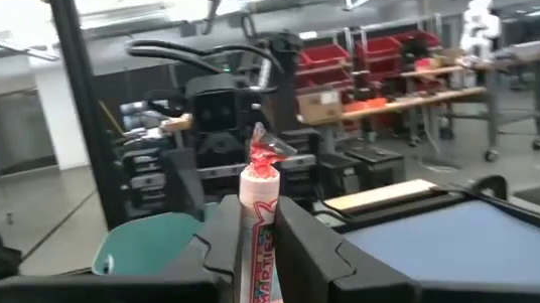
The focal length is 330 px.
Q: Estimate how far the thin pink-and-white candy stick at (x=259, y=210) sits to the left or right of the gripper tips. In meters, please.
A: 0.002 meters to the left
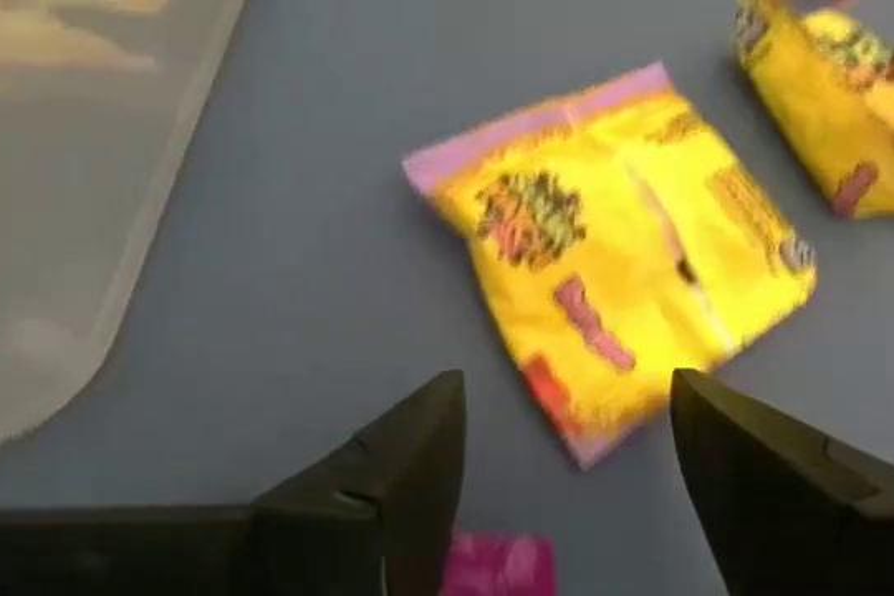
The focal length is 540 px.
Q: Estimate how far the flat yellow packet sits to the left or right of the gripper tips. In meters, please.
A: 0.013 meters to the right
